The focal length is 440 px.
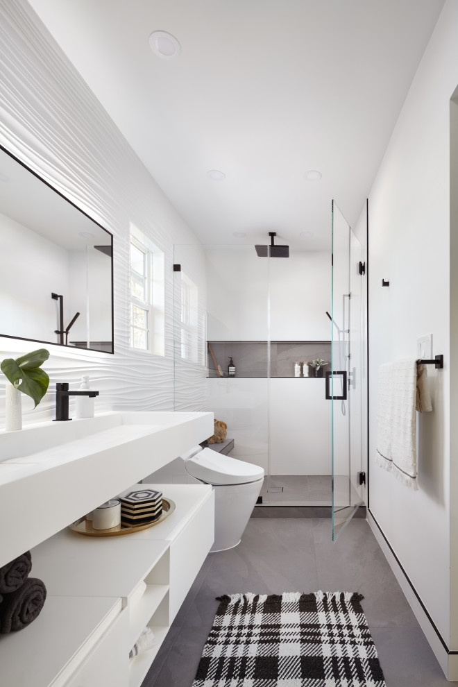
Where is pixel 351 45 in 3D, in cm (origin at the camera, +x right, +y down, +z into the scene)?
(52, -127, 190)

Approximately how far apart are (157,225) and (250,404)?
1520mm

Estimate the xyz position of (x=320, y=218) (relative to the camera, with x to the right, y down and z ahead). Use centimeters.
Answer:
(80, -109, 387)

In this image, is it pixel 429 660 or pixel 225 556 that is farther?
pixel 225 556

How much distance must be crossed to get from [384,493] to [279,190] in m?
2.25

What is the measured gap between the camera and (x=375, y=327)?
3.16 m

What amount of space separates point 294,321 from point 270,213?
0.99 m

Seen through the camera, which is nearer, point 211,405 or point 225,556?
point 225,556

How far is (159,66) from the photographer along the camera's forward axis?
6.59ft

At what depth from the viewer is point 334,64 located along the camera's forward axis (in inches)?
79.4

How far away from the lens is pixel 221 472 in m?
2.73

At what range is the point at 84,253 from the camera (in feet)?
6.63

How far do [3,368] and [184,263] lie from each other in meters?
2.24

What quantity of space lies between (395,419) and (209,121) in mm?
1849

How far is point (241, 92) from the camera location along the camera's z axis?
7.23ft

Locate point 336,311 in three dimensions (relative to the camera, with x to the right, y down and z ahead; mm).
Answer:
(700, -206, 2896)

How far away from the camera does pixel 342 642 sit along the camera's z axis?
1.80m

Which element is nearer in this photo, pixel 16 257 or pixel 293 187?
pixel 16 257

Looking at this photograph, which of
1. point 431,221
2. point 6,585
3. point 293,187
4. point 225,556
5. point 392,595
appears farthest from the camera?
point 293,187

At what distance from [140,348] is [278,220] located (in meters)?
1.82

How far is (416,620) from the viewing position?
196 cm

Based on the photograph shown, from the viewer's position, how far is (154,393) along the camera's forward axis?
3.06 metres

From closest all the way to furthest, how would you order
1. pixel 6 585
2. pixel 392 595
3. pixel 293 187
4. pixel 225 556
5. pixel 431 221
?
pixel 6 585, pixel 431 221, pixel 392 595, pixel 225 556, pixel 293 187
